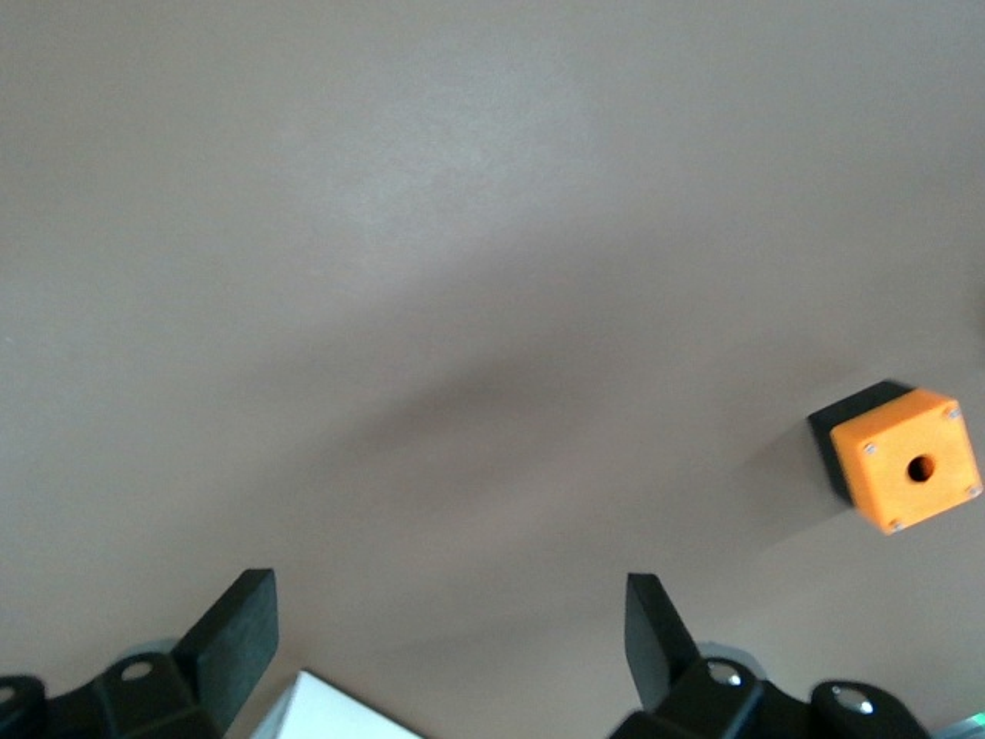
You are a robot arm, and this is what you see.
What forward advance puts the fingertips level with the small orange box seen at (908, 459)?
Estimated 23.9 cm.
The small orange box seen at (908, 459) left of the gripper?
No
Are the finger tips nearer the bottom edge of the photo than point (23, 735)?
No.
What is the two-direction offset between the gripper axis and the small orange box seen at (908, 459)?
It's 29.8 cm right and 2.9 cm down.
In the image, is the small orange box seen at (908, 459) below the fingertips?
No.
